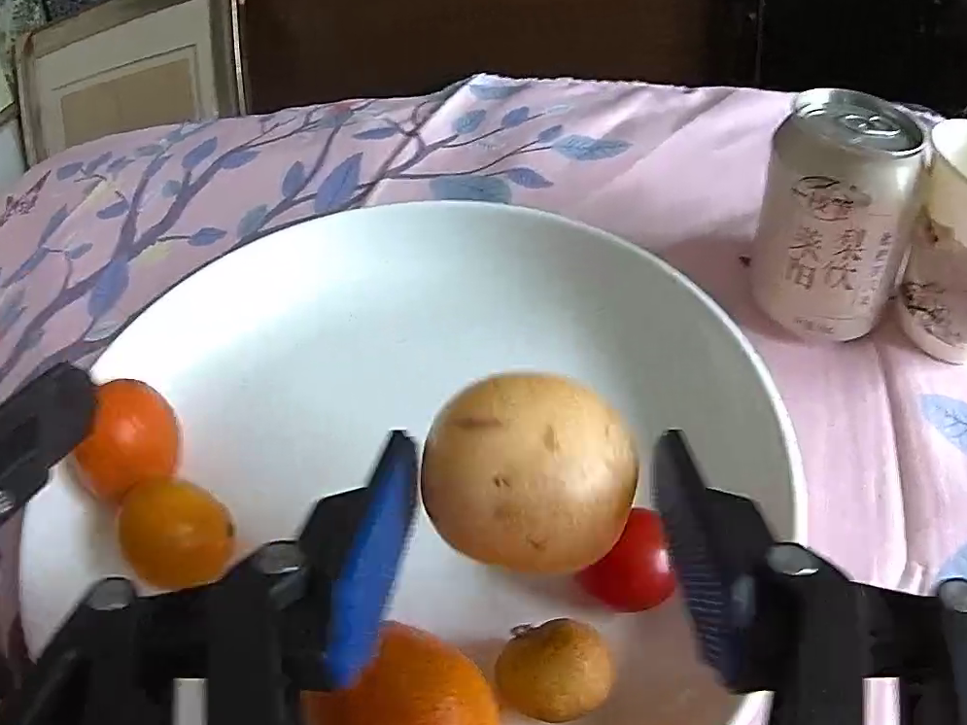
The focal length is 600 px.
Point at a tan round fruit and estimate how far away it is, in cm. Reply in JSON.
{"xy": [526, 463], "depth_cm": 9.8}
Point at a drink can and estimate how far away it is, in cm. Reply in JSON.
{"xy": [845, 173], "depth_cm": 18.4}
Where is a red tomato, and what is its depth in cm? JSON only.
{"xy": [634, 576], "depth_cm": 14.0}
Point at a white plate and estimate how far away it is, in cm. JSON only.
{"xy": [337, 330], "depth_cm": 24.0}
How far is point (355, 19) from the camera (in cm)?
90.6
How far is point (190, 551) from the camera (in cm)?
14.1
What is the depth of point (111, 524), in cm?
16.6
